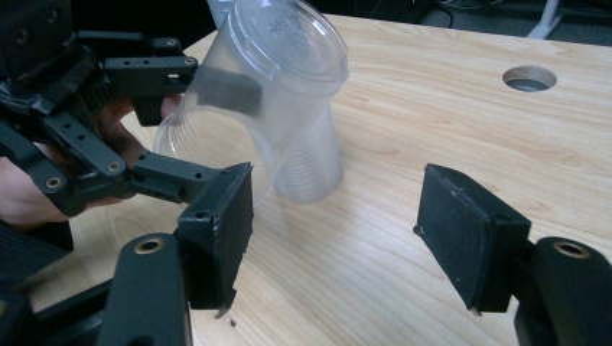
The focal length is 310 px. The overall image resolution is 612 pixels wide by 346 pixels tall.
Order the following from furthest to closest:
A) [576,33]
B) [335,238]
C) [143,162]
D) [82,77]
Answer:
[576,33]
[335,238]
[82,77]
[143,162]

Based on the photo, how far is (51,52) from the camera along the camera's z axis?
158 mm

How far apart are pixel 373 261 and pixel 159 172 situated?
0.17 m

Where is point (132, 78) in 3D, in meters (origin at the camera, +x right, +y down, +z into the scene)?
(-0.096, -0.052, 0.173)

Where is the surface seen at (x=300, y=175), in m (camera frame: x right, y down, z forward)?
(-0.004, 0.002, 0.267)

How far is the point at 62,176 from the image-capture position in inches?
5.04

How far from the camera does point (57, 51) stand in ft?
0.53

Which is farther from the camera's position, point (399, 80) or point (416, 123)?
point (399, 80)

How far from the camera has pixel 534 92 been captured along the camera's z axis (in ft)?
1.07

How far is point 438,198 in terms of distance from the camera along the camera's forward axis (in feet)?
0.30

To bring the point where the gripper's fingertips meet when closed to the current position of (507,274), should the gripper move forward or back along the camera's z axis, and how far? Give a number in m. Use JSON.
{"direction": "back", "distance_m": 0.040}

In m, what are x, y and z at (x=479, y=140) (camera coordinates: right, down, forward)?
(0.167, -0.031, 0.299)

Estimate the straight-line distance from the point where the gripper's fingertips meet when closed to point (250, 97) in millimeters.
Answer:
49

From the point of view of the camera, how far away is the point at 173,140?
0.16m

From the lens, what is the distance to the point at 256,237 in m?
0.28

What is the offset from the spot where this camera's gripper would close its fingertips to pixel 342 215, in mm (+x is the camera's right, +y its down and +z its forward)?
(24, 31, 164)

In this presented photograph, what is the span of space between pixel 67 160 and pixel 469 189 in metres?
0.17

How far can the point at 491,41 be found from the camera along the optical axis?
0.40 meters

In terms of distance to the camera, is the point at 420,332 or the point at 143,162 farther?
the point at 420,332

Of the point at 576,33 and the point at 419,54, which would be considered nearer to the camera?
the point at 419,54

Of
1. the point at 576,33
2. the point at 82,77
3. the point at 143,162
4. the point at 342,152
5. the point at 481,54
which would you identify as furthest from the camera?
the point at 576,33

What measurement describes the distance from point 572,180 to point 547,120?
0.248 ft

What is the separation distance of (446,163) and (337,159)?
0.10 metres

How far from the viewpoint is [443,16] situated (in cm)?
170.2

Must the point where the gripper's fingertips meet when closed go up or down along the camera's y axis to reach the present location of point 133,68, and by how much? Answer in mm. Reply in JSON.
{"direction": "up", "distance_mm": 63}

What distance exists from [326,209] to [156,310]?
9.52 inches

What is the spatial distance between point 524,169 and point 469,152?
0.150ft
